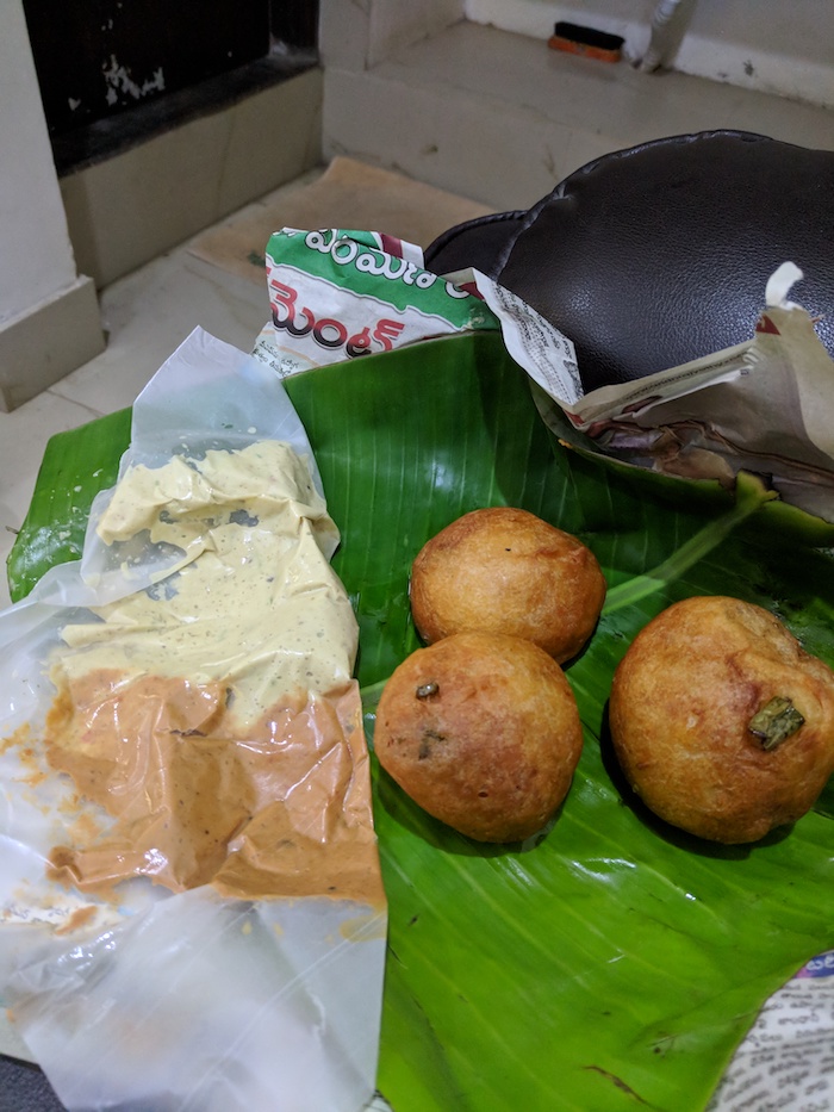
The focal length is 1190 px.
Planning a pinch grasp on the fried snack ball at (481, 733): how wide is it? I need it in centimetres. 5.8cm
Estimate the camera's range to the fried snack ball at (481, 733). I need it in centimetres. 31.9cm
